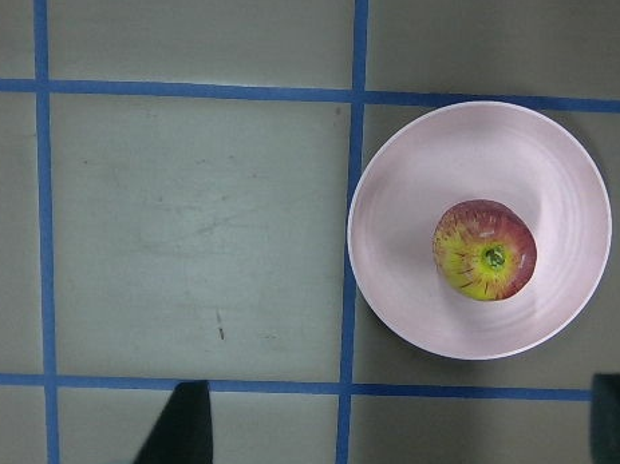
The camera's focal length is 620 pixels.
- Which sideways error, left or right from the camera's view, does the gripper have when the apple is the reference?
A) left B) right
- A
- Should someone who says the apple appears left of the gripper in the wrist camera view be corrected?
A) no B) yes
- B
